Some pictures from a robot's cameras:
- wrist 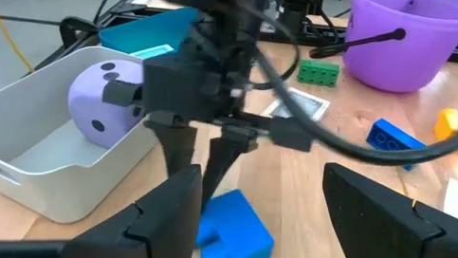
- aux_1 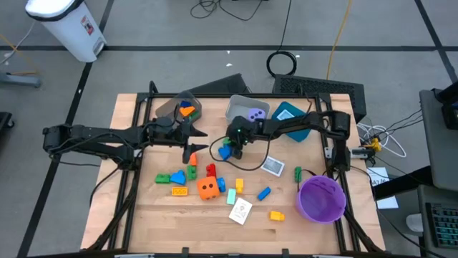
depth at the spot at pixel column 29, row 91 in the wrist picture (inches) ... 13.5
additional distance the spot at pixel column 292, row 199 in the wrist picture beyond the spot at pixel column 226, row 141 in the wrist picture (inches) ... 3.6
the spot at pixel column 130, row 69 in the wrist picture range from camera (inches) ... 14.0
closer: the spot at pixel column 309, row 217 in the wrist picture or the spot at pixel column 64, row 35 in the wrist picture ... spot at pixel column 309, row 217 in the wrist picture
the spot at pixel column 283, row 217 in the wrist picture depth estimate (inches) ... 12.2
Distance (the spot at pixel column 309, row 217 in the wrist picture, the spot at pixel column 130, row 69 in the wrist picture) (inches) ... 10.1
